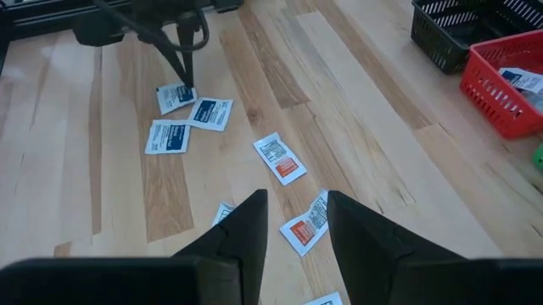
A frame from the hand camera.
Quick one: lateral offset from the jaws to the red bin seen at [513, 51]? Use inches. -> right 11.2
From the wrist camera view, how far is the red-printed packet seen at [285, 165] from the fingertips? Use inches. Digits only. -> 7.6
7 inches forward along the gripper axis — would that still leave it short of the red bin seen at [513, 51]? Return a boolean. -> True
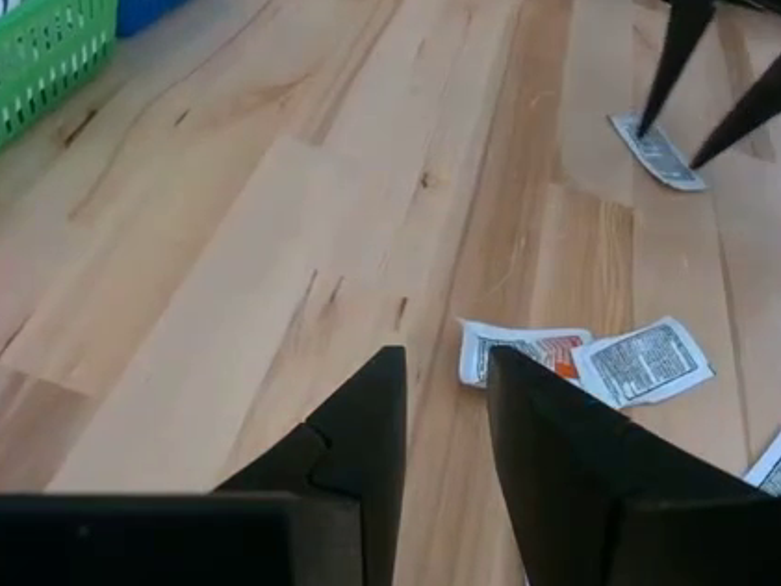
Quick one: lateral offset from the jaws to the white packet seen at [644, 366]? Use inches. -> right 3.4
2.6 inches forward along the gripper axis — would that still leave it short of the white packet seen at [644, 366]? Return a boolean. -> True
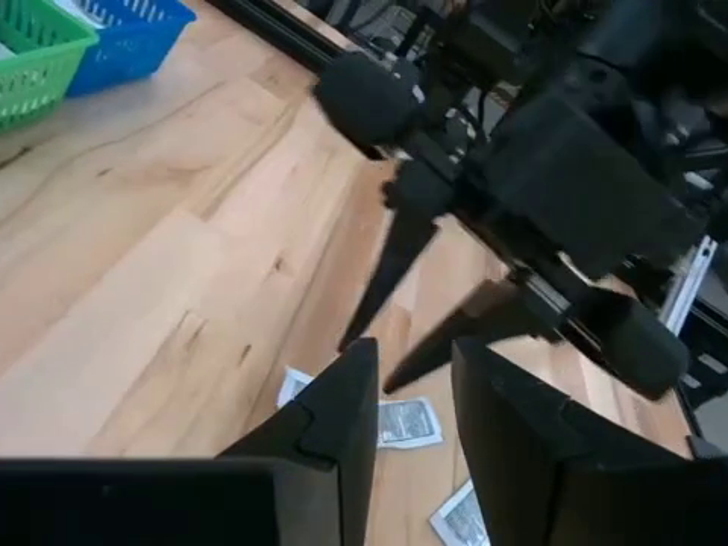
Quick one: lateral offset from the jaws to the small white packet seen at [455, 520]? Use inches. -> right 1.3
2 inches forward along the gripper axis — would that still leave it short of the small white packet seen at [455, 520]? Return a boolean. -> True
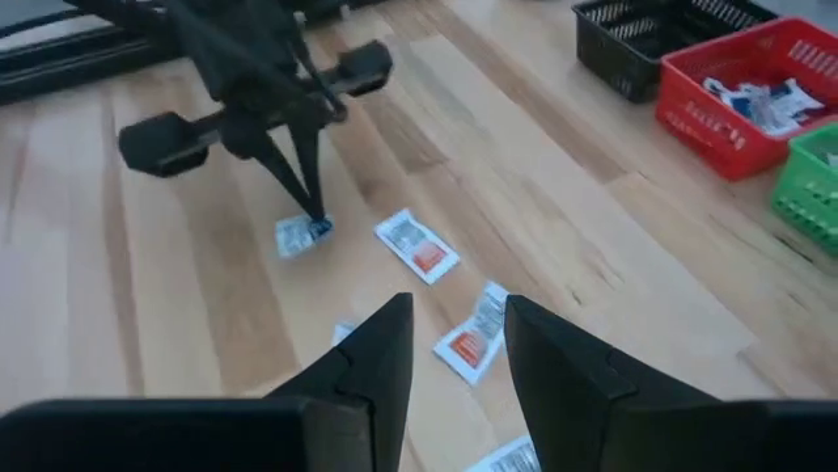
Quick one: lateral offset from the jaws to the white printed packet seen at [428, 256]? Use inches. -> left 0.2
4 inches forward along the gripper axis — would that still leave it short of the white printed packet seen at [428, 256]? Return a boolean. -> True
